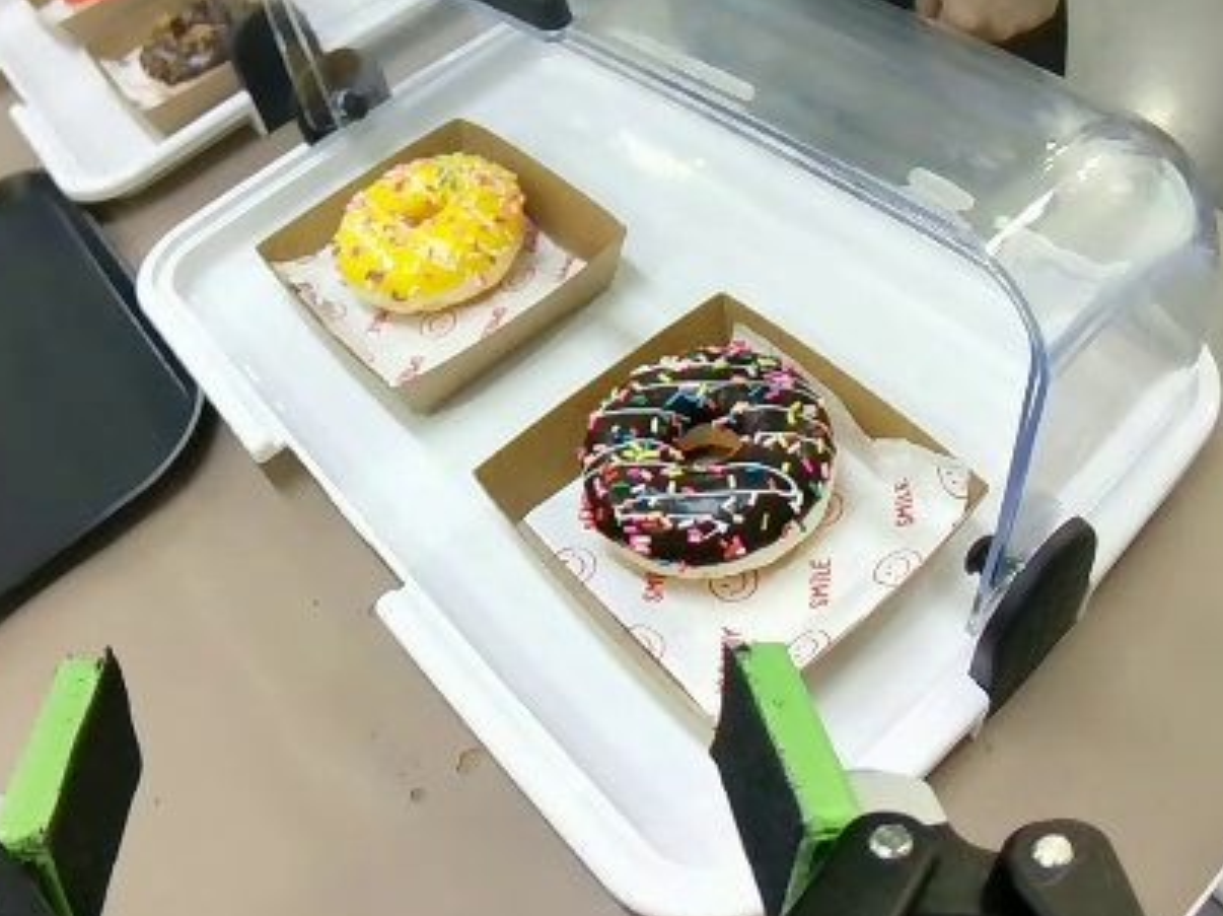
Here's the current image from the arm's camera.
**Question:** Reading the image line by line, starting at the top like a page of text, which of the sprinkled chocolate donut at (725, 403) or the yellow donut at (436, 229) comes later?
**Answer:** the sprinkled chocolate donut

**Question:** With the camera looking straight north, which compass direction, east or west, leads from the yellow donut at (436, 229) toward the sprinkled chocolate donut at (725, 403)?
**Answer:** east

